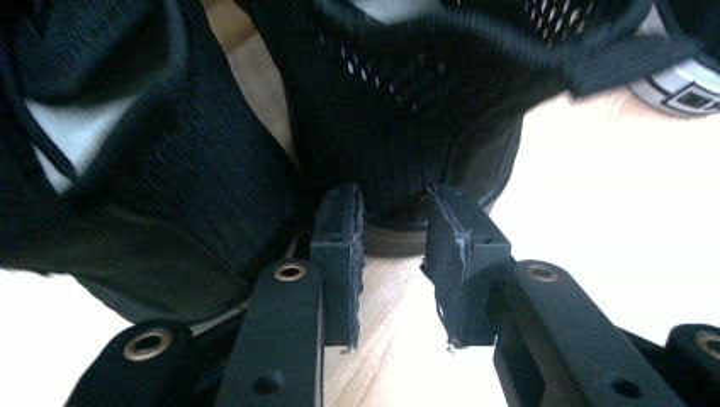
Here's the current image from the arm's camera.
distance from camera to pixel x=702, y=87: 165 mm.
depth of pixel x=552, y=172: 177 mm.
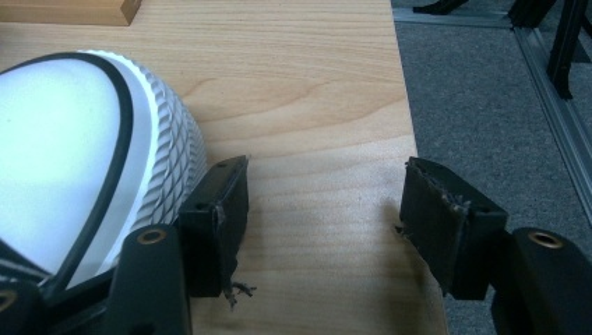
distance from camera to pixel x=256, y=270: 100 mm.
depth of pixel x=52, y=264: 64 mm.
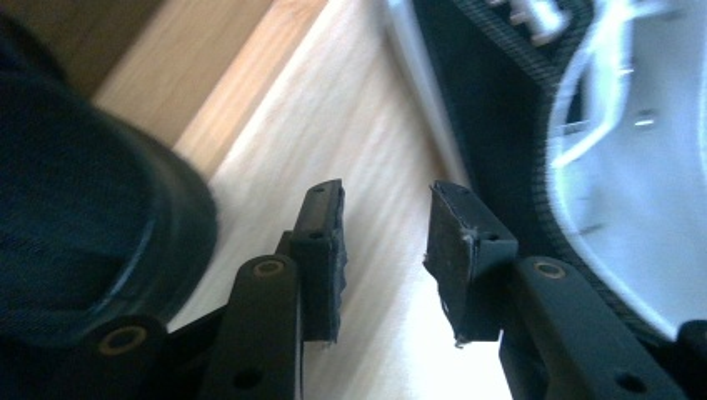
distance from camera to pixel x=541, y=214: 117 mm.
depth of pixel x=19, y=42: 192 mm.
